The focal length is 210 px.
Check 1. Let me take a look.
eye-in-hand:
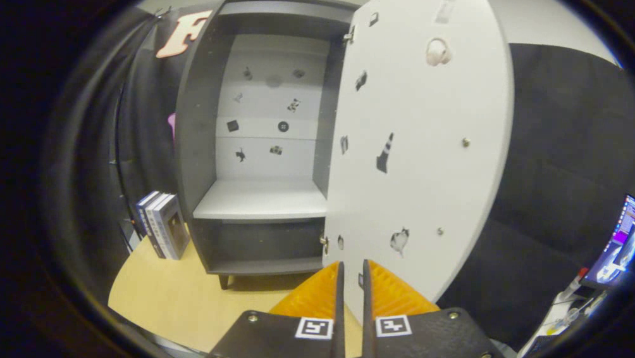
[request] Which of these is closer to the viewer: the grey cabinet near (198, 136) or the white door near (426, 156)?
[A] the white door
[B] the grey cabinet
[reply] A
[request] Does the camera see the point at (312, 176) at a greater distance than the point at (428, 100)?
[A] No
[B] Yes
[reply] B
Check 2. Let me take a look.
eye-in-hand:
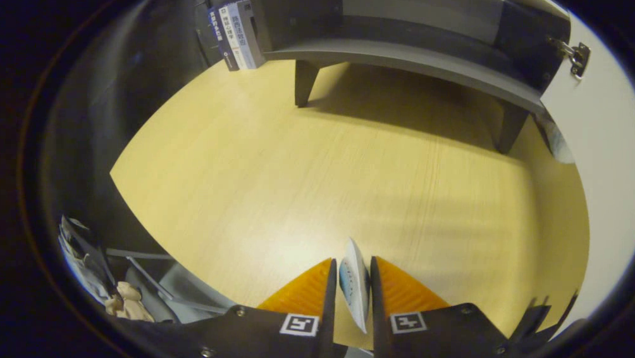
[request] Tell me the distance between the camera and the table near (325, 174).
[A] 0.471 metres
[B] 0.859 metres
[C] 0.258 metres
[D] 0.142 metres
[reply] C
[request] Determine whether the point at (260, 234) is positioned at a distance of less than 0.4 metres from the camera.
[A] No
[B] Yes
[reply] B
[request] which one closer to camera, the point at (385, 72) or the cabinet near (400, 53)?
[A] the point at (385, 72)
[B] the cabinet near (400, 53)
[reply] B
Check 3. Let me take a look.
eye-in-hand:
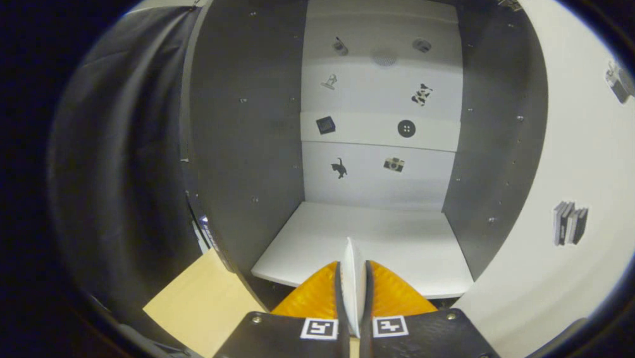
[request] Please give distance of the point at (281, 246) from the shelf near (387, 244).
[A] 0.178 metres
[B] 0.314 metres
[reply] A
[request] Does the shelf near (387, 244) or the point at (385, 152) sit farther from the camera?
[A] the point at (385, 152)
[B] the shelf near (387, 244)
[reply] A
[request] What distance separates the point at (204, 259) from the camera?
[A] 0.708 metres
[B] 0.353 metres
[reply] A
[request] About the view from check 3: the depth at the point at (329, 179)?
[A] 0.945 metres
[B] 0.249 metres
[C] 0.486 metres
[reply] C
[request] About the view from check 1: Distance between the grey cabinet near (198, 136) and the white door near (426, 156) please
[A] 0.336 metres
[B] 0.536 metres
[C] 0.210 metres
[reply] B
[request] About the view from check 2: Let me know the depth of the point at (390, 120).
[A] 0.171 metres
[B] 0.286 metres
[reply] B
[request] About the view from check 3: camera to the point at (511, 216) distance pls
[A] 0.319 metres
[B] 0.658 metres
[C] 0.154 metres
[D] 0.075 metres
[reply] C
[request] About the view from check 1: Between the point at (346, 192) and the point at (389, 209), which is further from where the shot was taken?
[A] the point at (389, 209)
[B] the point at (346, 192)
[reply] B
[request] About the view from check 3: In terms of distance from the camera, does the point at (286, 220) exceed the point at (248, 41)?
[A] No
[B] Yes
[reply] B
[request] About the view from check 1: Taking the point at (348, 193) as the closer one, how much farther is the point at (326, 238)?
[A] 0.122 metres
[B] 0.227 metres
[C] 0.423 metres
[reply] A
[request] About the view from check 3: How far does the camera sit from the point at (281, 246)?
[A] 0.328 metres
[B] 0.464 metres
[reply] A
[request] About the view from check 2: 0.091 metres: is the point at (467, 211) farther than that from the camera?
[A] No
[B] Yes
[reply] B
